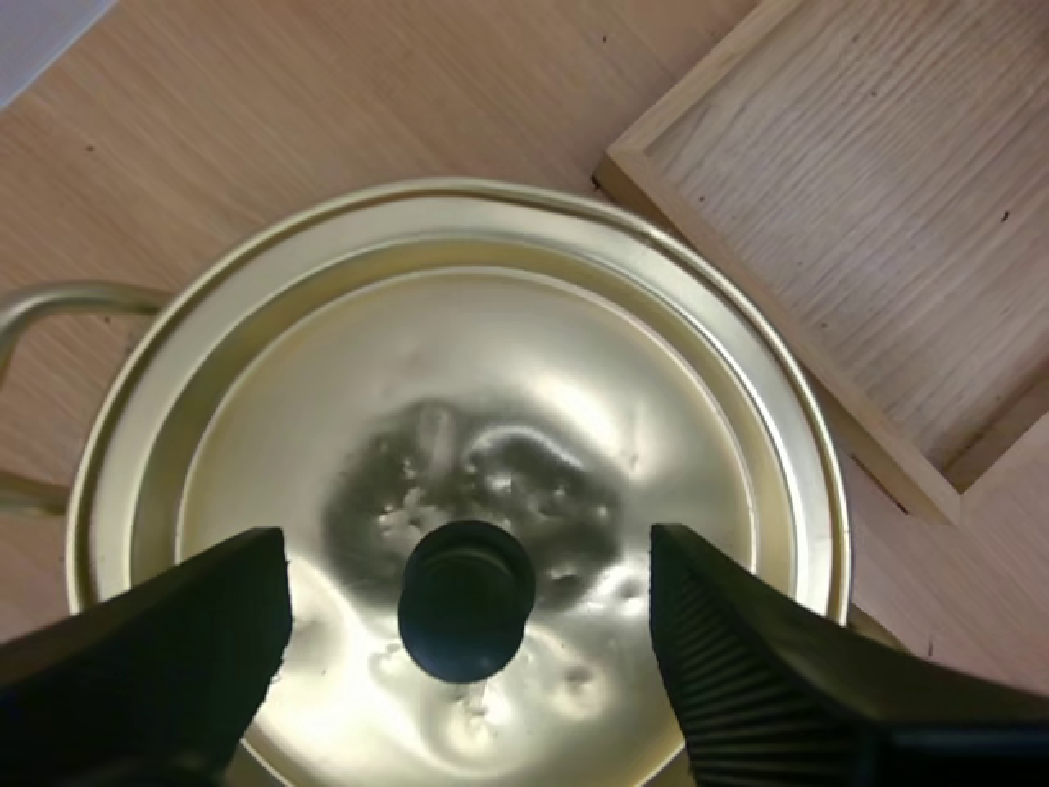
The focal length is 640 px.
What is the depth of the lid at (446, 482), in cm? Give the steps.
Actual size ≈ 16.3 cm
Opposite edges: (77, 482), (840, 482)
Size in the image = 840 - 77 = 763 px
Depth = focal length * actual size / size in the image = 640 * 16.3 / 763 = 13.7 cm
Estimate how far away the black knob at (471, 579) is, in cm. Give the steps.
Actual size ≈ 3.0 cm
Opposite edges: (440, 677), (488, 526)
Size in the image = sqrt((488 - 440)^2 + (677 - 526)^2) = 158 px
Depth = focal length * actual size / size in the image = 640 * 3.0 / 158 = 12.2 cm
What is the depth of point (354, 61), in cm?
20.8
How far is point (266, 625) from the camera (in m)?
0.107
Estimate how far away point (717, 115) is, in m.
0.205
